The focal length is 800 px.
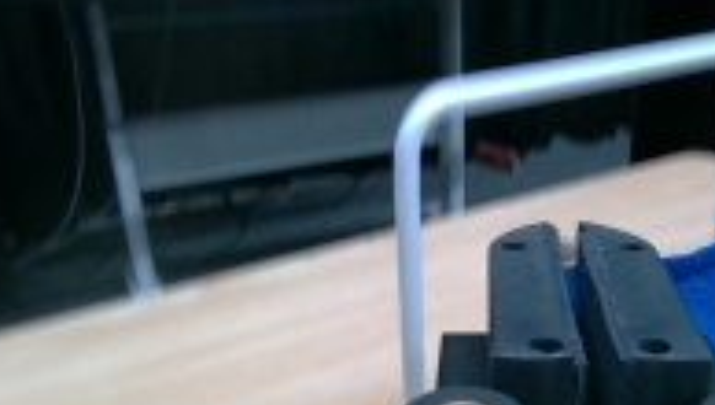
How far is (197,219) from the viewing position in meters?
2.163

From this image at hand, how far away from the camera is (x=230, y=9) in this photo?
2.019 m

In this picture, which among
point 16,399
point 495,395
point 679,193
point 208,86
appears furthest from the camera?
point 208,86

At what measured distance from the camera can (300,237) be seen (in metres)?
2.039

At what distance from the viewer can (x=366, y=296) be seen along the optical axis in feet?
1.681

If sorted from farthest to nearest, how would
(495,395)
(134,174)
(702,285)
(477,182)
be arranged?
(477,182)
(134,174)
(702,285)
(495,395)

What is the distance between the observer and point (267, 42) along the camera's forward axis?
208.8 centimetres

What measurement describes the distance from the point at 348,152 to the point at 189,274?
0.453 metres

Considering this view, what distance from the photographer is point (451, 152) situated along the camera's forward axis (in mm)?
1930

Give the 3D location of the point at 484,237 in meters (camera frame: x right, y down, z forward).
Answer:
(0.094, 0.026, 0.579)

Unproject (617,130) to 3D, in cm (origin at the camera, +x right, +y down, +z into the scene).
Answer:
(91.3, -25.5, 272.8)

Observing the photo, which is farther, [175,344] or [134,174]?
[134,174]

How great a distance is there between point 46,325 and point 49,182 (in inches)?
63.01

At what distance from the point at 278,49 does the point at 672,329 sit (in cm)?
208.0

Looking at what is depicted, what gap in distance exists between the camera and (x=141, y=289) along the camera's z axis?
175.2 cm

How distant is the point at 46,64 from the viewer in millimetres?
1918

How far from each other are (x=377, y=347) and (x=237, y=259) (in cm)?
151.3

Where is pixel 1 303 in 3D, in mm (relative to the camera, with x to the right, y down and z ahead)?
(-739, 218, 1817)

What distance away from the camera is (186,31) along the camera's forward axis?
199.6cm

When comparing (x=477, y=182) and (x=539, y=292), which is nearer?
(x=539, y=292)

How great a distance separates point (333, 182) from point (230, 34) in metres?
0.527

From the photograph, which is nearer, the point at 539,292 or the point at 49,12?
the point at 539,292
